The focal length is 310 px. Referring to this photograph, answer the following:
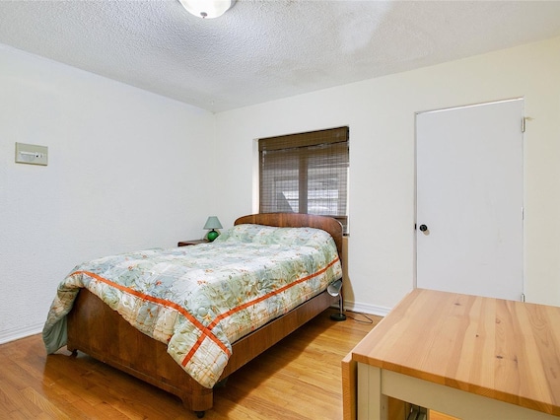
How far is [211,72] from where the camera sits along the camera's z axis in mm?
3007

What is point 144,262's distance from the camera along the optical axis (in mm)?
2088

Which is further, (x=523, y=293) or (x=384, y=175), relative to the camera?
(x=384, y=175)

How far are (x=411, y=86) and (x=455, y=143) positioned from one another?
0.70 metres

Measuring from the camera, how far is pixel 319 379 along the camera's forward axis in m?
1.96

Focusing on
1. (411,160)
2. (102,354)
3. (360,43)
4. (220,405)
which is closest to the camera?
(220,405)

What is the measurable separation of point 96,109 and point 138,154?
1.89 ft

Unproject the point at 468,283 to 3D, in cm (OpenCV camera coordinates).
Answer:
(168, 65, 266)

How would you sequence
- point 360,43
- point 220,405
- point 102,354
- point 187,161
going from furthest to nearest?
point 187,161, point 360,43, point 102,354, point 220,405

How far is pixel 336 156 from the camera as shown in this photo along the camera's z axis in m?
3.41

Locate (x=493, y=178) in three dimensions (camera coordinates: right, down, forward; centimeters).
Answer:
(182, -26, 254)

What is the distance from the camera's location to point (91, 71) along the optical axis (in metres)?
3.05

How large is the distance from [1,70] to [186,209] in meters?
2.11

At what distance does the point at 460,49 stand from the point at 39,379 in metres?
3.91

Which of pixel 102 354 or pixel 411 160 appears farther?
pixel 411 160

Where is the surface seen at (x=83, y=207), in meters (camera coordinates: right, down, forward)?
(-1.90, -0.02, 3.04)

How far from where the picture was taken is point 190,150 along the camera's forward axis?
13.4ft

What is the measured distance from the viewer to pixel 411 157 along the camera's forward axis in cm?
289

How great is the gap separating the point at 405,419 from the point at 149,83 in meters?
3.59

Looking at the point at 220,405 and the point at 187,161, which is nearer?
the point at 220,405

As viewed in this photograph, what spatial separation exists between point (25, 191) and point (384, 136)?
3.28 metres

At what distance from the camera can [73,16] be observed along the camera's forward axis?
7.12 ft

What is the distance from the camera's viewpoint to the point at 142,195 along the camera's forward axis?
3523mm
